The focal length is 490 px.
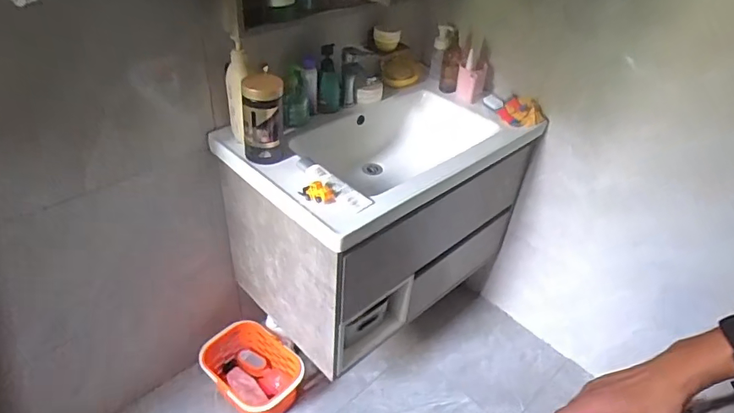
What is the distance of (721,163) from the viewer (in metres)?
1.099

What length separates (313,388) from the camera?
1572mm

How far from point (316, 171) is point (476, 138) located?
2.013ft

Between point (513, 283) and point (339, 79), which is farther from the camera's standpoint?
point (513, 283)

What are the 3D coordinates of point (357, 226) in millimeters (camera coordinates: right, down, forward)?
(-20, 41, 1009)

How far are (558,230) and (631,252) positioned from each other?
214 millimetres

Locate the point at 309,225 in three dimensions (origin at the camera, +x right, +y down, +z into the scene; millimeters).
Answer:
(-123, 40, 1039)

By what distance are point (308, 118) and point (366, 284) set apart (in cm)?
46.9

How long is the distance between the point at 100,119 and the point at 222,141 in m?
0.310

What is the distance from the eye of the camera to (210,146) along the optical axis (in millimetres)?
1262

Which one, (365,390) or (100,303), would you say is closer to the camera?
(100,303)

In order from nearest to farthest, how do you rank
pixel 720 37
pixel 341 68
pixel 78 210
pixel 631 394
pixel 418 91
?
pixel 631 394 < pixel 720 37 < pixel 78 210 < pixel 341 68 < pixel 418 91

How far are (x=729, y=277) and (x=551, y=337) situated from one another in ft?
2.242

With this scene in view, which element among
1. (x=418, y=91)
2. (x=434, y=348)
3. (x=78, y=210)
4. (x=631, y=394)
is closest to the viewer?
(x=631, y=394)

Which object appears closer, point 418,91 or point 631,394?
point 631,394

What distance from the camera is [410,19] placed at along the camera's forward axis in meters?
1.379

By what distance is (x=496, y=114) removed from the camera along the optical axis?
1.439 m

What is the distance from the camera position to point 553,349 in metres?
1.745

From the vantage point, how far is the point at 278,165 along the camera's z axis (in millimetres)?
1161

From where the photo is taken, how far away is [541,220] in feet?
5.113

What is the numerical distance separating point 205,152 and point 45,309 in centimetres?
56.4

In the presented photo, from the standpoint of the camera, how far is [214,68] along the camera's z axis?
115.8 cm

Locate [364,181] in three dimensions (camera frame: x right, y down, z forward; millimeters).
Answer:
(-9, -74, 1452)
